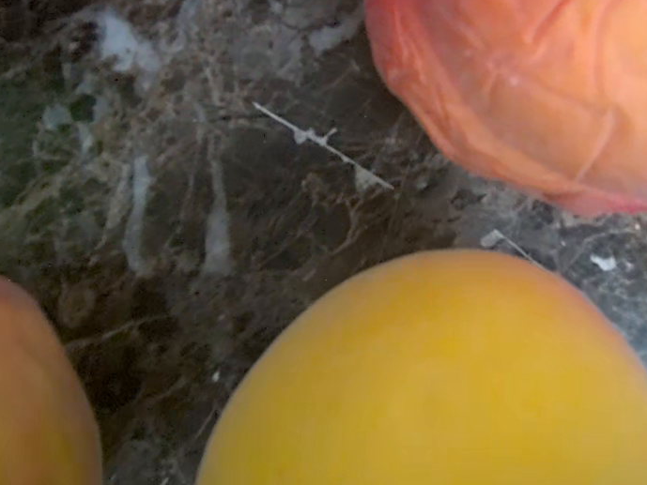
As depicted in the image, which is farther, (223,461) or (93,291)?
(93,291)

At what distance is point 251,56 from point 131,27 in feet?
0.08

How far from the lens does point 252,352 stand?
5.87 inches

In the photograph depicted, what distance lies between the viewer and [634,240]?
0.454ft

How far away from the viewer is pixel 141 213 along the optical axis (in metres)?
0.15

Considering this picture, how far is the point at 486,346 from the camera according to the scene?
0.08m

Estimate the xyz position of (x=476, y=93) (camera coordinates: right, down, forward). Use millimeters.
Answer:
(23, -21, 89)

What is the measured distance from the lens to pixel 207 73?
14.5 cm

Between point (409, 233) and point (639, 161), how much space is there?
0.212 feet

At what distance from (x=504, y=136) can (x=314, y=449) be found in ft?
0.16

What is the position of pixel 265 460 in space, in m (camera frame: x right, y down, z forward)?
(-0.006, 0.025, 0.084)

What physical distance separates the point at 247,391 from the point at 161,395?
6.3 cm

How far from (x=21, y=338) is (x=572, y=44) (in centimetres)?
9.7

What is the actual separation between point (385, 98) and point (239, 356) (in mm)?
63

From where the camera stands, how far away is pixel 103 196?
0.15 meters

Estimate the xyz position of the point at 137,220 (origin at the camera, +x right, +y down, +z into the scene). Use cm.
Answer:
(-3.8, -0.5, 14.9)

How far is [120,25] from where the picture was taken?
5.73 inches

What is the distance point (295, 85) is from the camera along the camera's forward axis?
143 mm

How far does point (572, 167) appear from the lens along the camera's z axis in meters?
0.09

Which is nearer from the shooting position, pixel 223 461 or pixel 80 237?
pixel 223 461
